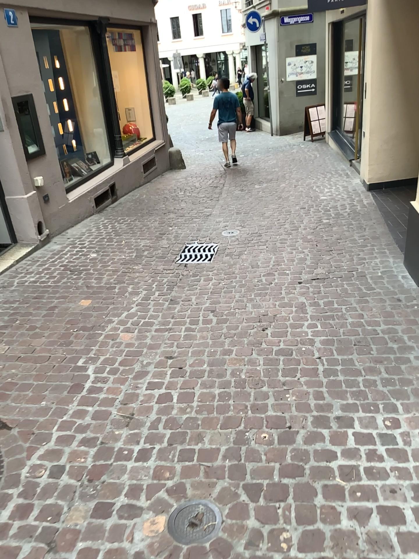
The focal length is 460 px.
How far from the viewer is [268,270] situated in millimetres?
4066

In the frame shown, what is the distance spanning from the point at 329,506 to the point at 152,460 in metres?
0.78

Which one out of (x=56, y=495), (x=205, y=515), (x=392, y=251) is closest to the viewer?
(x=205, y=515)

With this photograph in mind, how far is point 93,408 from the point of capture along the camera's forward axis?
8.10 feet

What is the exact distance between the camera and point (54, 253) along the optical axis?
4.96 metres

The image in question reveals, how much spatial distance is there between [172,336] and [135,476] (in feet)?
4.02

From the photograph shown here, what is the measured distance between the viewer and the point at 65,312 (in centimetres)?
359

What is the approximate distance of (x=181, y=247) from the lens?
4906 millimetres

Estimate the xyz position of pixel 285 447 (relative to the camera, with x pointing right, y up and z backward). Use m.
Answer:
(0.35, -0.78, -2.06)

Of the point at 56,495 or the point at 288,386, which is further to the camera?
the point at 288,386

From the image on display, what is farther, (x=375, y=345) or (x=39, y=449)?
(x=375, y=345)

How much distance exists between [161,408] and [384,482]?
44.2 inches

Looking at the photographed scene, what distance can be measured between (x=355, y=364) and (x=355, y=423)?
507mm

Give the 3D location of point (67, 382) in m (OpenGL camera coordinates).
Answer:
(-0.83, -0.64, -2.71)

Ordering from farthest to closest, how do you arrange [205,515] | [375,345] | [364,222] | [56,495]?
[364,222]
[375,345]
[56,495]
[205,515]

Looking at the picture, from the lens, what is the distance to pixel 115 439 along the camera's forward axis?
224cm

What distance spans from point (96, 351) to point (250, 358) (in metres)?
1.02

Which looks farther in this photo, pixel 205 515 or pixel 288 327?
pixel 288 327

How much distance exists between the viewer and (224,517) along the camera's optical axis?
1.76m

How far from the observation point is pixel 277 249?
14.9ft

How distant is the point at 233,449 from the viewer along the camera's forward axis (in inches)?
82.4

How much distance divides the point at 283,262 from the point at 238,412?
6.97ft

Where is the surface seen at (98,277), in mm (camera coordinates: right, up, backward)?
(-1011, -36, -4238)
